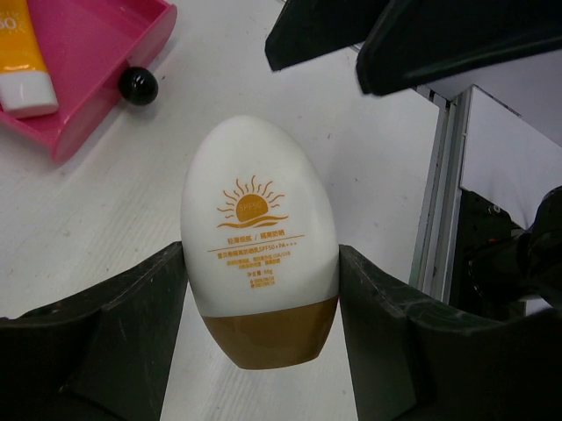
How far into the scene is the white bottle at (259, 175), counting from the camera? 12.4 centimeters.
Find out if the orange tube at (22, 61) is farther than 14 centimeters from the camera Yes.
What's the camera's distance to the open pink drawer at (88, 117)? 25.4 centimeters.
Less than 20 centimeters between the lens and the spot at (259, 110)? No.
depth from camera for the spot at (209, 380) 24.3 centimeters.
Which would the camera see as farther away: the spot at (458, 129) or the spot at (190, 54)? The spot at (458, 129).
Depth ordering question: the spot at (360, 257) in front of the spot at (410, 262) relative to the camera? Yes.
